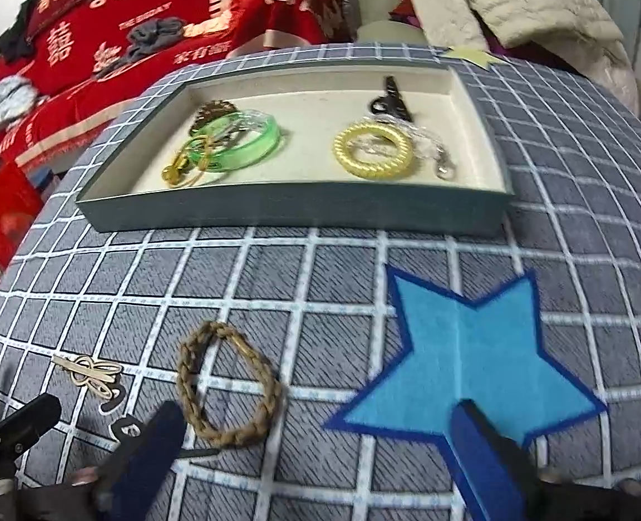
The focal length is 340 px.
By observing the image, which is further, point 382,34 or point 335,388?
point 382,34

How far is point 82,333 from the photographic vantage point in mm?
177

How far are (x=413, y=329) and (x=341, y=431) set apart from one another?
0.058m

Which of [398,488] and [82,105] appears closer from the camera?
[398,488]

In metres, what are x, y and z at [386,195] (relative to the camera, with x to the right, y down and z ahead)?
(0.034, -0.034, 0.174)

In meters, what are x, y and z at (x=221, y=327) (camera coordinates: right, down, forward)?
(-0.050, 0.033, 0.165)

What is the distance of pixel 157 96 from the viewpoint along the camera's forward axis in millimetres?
425

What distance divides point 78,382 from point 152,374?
2.22 inches

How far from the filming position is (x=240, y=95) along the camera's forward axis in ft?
1.144

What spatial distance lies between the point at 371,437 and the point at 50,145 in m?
1.707

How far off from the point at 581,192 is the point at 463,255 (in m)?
0.138

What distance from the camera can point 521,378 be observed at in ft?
0.430

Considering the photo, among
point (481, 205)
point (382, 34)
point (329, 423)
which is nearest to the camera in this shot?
point (329, 423)

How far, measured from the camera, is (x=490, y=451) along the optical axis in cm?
7.1

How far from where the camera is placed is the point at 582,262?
0.548 ft

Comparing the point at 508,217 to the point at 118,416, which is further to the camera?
the point at 508,217

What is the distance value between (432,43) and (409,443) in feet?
2.455

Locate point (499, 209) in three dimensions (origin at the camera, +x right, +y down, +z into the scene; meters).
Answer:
(0.096, -0.030, 0.166)

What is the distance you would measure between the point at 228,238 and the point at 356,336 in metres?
0.103

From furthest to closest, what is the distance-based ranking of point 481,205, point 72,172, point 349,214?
point 72,172 → point 349,214 → point 481,205

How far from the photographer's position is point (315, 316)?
165mm

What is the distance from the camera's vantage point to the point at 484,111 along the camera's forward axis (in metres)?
0.287

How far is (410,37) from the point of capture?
2.130 ft
